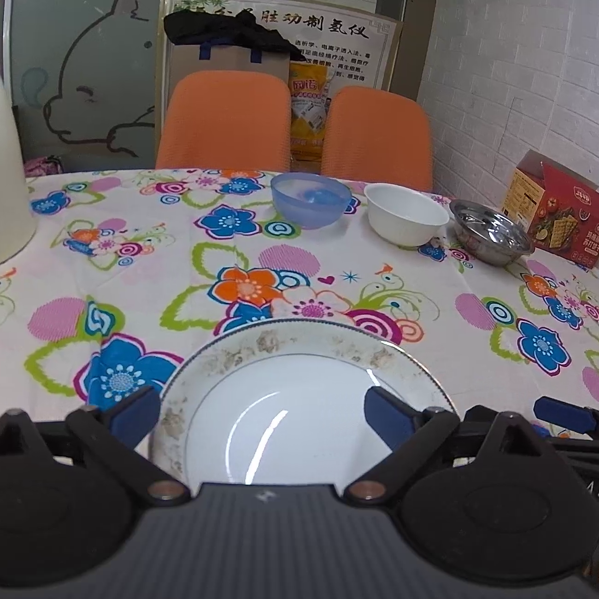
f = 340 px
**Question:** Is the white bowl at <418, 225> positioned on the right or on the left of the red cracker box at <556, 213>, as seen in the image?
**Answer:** left

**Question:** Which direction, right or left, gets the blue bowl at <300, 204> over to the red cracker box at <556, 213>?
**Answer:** right

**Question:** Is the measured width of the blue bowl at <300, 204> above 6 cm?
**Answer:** yes

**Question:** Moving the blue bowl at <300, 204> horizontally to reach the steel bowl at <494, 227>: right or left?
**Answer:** right

